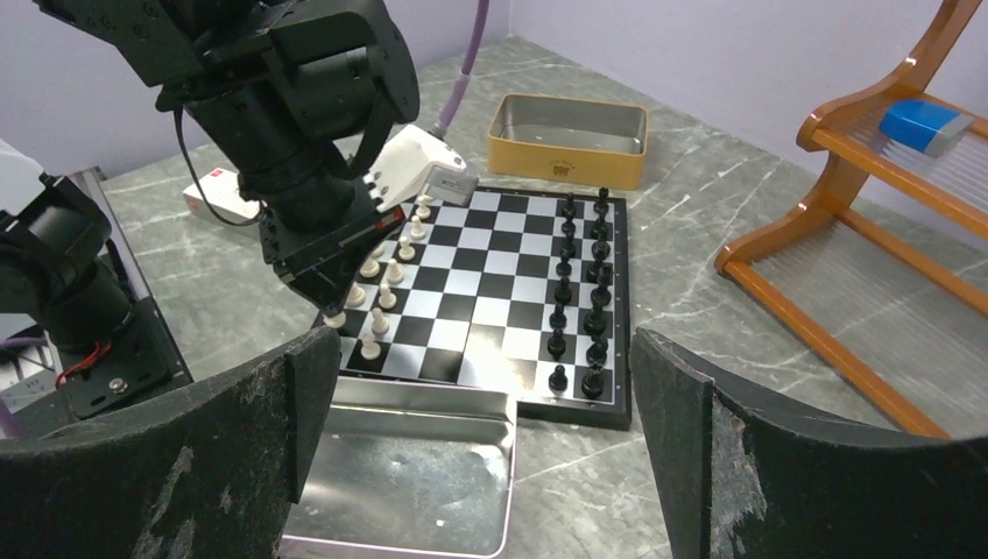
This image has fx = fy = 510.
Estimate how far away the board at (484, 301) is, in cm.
47.9
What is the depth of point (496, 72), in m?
0.83
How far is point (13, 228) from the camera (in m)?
0.34
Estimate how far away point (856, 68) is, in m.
0.56
